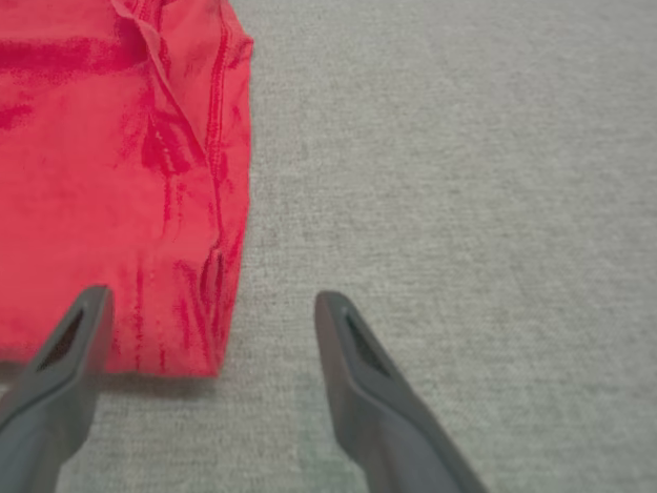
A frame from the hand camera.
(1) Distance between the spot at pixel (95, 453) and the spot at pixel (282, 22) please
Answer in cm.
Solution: About 22.2 centimeters
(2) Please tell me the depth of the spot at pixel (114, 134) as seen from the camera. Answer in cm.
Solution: About 17.8 centimeters
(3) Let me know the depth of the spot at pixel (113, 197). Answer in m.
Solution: About 0.156 meters
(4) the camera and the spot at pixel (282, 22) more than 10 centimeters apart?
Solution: Yes
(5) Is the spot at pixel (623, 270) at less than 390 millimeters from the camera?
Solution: Yes
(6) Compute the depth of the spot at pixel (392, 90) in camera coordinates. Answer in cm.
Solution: About 21.3 centimeters
